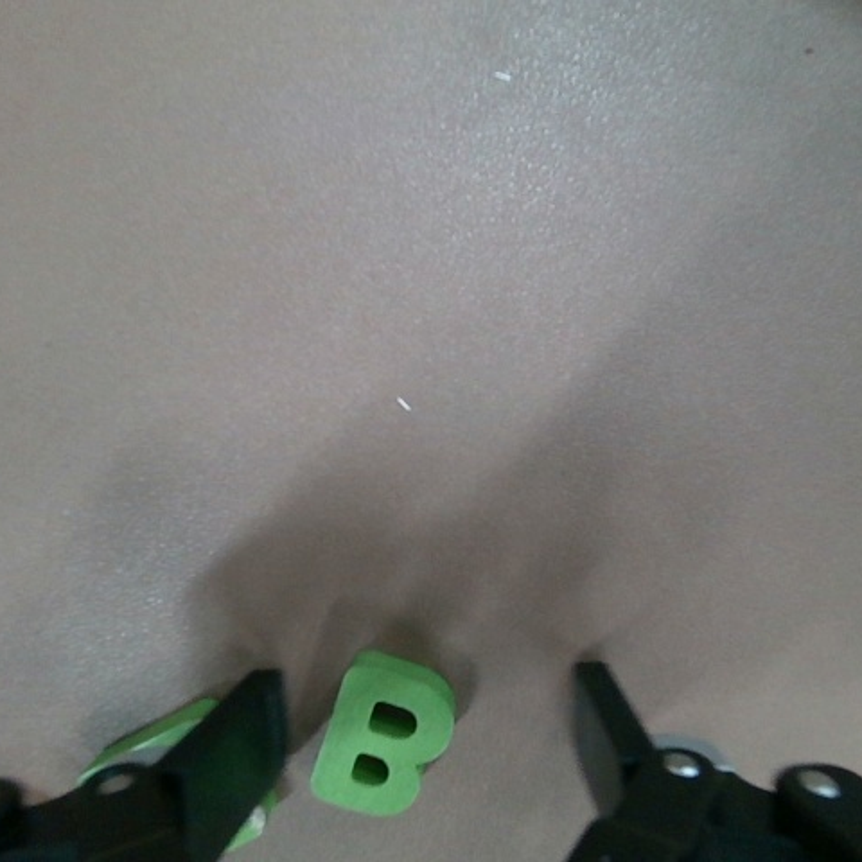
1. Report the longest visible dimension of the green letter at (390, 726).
1.3 inches.
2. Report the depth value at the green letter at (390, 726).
5.7 inches.
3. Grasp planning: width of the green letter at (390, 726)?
0.9 inches.
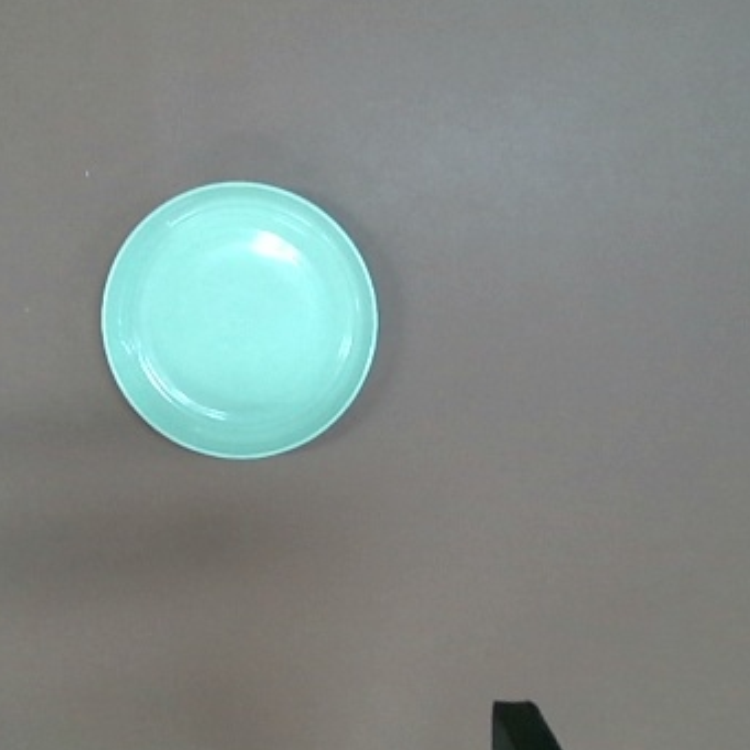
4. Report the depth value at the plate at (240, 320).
24.9 inches.
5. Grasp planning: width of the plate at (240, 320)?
7.8 inches.
